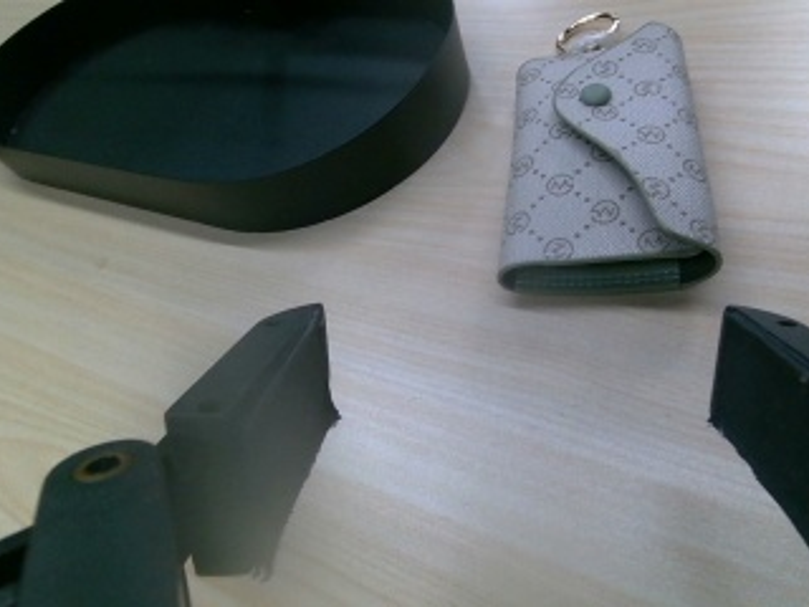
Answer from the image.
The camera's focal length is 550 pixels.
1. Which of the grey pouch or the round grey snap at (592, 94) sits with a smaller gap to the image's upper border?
the round grey snap
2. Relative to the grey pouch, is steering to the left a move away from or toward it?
away from
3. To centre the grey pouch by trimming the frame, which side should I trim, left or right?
left
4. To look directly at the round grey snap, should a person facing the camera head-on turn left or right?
left
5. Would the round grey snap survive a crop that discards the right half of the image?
no
